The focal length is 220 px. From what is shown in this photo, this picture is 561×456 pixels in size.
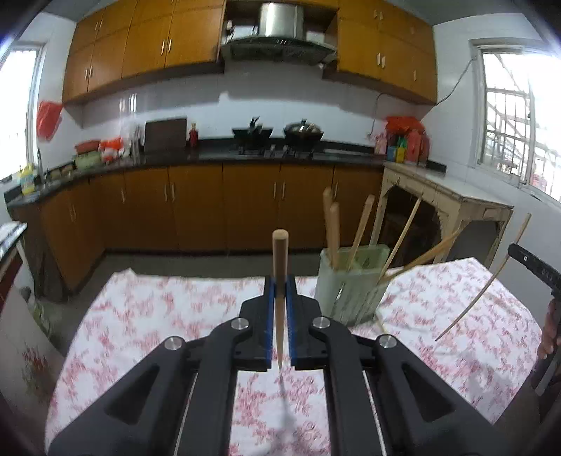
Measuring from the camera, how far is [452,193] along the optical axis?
2.595 ft

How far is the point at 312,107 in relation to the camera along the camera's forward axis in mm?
1734

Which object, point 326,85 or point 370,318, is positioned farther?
point 326,85

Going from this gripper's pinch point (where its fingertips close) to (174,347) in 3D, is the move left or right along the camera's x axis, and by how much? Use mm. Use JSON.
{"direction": "left", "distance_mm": 37}

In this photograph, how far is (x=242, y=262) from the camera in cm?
158.6

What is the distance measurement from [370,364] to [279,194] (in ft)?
4.74

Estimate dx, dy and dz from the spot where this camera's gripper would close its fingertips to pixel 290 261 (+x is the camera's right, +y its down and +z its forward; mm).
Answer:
(84, 210, 1504)

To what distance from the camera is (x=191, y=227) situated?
1.49 metres

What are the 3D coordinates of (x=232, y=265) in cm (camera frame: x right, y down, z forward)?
(-34.8, 26.7, 155.0)

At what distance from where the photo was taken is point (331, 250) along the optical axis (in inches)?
10.70

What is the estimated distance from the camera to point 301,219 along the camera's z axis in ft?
5.22

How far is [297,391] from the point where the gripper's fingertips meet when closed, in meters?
0.24

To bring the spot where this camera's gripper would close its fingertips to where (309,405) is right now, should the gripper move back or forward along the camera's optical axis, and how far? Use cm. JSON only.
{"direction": "forward", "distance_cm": 10.3}

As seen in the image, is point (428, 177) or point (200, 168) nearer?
point (428, 177)

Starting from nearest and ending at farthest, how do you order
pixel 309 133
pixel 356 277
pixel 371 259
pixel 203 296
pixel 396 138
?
pixel 356 277, pixel 371 259, pixel 203 296, pixel 309 133, pixel 396 138

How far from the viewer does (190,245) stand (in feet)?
5.10

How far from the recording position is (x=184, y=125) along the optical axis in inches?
63.54

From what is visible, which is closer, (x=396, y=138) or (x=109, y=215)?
(x=109, y=215)

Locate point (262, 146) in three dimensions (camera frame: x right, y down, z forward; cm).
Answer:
(-12.8, -62.3, 153.3)

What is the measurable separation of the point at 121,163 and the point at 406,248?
7.162 ft

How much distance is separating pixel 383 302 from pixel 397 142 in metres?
2.01

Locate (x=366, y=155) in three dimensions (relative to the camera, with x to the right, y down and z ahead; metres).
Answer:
(0.830, -0.701, 1.853)

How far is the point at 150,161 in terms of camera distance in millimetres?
1270

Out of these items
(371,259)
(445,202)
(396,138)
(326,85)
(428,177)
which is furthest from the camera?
(396,138)

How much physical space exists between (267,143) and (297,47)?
847 mm

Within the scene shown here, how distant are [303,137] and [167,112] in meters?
1.26

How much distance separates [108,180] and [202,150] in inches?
31.51
